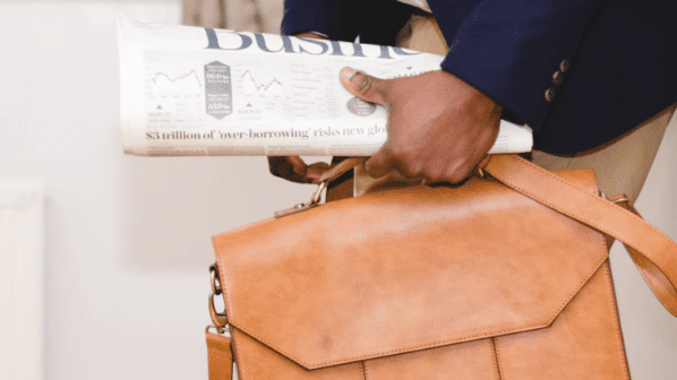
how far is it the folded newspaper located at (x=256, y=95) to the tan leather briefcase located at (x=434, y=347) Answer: About 30.7 centimetres
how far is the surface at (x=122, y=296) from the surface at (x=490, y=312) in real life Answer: About 106.6 centimetres
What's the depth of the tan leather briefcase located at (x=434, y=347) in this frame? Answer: About 102.5 centimetres
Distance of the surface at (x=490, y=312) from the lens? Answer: About 102.0 centimetres
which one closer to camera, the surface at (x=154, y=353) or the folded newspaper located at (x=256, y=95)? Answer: The folded newspaper located at (x=256, y=95)
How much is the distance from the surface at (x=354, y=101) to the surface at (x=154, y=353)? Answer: About 107.0 centimetres
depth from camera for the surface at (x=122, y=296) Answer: About 199.6 centimetres
